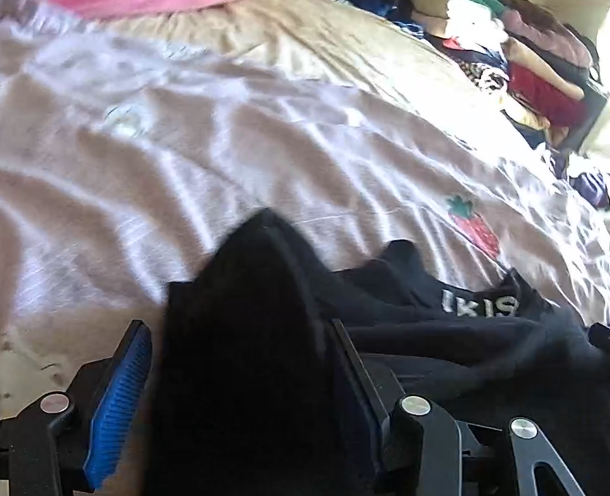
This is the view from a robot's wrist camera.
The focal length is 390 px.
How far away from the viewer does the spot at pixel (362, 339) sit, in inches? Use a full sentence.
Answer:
The spot at pixel (362, 339) has a depth from the camera of 6.8 inches.
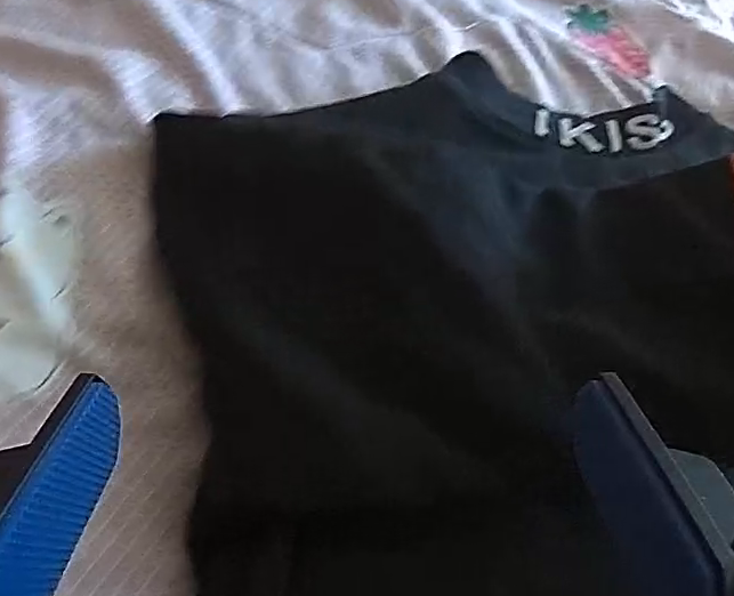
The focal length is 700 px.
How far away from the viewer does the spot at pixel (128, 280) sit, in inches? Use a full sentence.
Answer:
The spot at pixel (128, 280) has a depth from the camera of 9.3 inches.
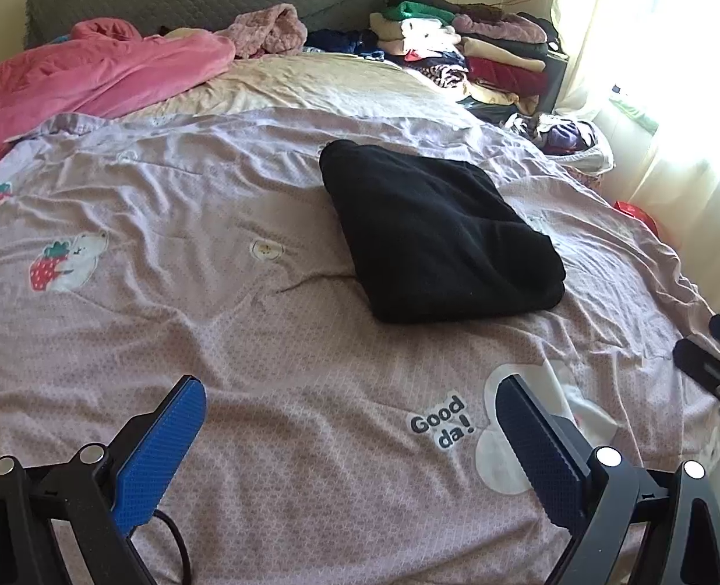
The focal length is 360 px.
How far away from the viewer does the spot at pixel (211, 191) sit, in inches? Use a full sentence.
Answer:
The spot at pixel (211, 191) has a depth from the camera of 15.1 inches.
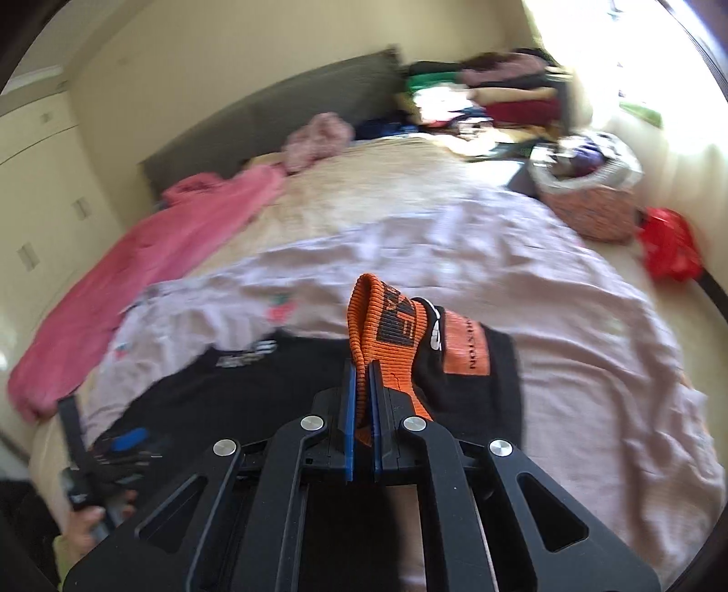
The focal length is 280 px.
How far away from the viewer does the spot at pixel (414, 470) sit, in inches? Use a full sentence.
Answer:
The spot at pixel (414, 470) has a depth from the camera of 2.5 inches.
